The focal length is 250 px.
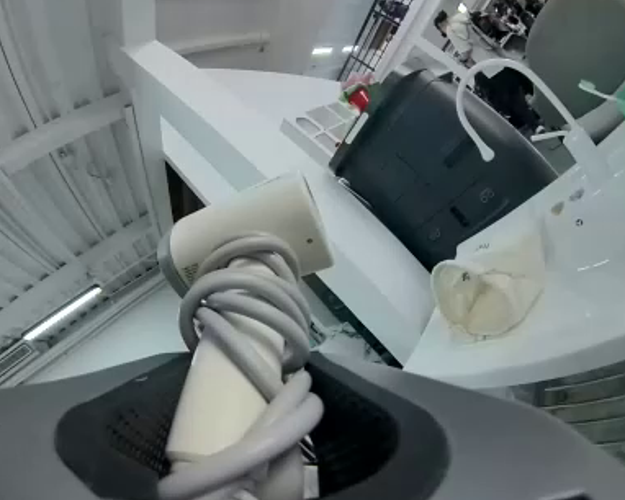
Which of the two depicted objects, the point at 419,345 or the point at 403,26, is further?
the point at 403,26

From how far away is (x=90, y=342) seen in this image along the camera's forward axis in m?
2.873

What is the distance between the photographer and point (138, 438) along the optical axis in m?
0.063

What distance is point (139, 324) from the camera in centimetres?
329.0

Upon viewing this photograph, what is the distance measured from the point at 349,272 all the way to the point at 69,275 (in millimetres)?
3340

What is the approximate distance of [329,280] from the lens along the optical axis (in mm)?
966

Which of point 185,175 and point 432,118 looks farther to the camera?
point 185,175

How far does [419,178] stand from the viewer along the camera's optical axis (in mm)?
846

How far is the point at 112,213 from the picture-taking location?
7.128 feet

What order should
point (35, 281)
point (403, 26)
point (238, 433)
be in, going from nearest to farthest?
1. point (238, 433)
2. point (35, 281)
3. point (403, 26)

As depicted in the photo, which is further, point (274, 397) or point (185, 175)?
point (185, 175)

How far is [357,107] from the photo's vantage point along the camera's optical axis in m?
0.796

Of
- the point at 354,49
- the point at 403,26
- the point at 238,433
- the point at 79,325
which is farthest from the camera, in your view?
the point at 354,49

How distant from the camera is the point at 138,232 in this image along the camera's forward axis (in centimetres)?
262.9

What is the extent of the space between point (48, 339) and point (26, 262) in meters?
2.237

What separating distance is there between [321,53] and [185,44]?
337.3 centimetres

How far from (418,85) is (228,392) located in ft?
3.059

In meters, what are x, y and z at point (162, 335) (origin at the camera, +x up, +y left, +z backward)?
(-1.431, 2.316, -3.357)

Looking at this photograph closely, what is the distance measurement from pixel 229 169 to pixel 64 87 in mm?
1453

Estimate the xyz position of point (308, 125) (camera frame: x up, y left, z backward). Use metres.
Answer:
(1.224, 0.004, -2.263)

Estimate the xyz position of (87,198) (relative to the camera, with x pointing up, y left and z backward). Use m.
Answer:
(0.487, 2.170, -1.738)

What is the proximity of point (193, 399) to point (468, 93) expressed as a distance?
1.048 metres

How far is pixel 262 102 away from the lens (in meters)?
2.551
